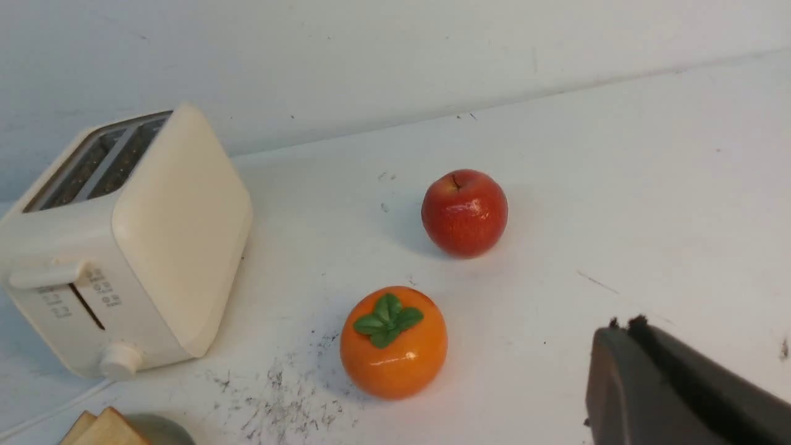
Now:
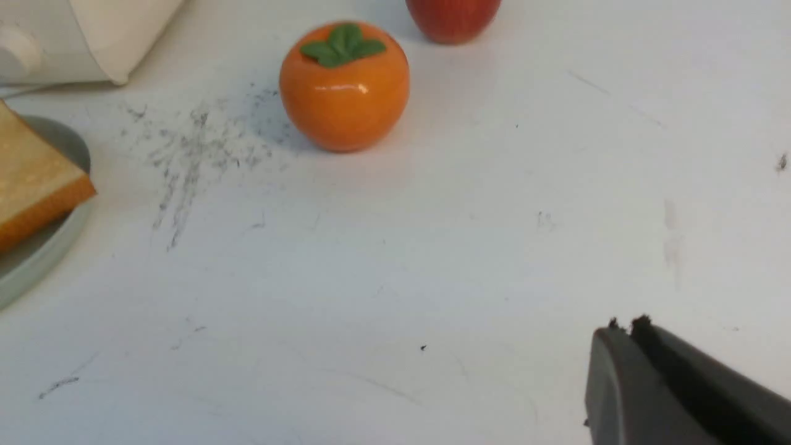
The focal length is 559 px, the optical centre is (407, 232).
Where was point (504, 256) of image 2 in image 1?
out of view
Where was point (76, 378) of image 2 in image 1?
out of view
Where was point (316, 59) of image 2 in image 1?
[369, 337]
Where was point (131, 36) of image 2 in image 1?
[209, 317]
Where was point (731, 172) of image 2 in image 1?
[740, 368]
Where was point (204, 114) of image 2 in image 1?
[278, 373]
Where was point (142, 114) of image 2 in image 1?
[227, 382]
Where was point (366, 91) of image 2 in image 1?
[413, 356]
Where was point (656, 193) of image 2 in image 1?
hidden
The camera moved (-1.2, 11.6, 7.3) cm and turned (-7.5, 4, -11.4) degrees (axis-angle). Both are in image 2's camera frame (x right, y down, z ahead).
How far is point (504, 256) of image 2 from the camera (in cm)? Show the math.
In image 1: out of view, so can't triangulate
Depth by eye ≈ 29.7 cm
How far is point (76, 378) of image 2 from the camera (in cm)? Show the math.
In image 1: out of view, so can't triangulate
Depth by eye ≈ 25.9 cm
